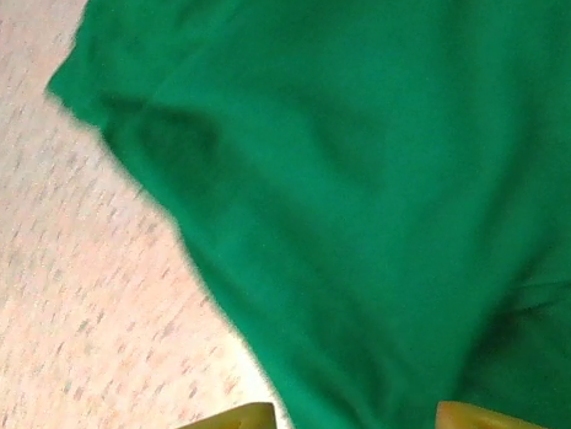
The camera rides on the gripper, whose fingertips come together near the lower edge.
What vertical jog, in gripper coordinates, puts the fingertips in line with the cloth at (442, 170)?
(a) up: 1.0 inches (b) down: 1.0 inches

(a) up: 1.0 inches

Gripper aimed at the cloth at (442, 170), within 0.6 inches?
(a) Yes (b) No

(b) No

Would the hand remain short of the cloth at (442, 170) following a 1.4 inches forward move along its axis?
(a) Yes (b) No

(a) Yes

